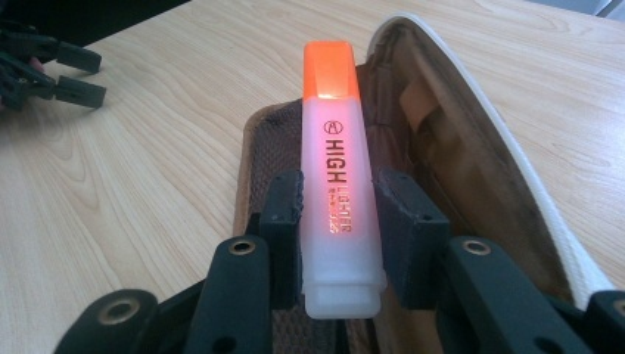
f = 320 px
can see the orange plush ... no
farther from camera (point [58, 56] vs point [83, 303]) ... point [58, 56]
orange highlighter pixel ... [333, 177]
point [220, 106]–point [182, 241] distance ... 14.8 cm
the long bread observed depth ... not found
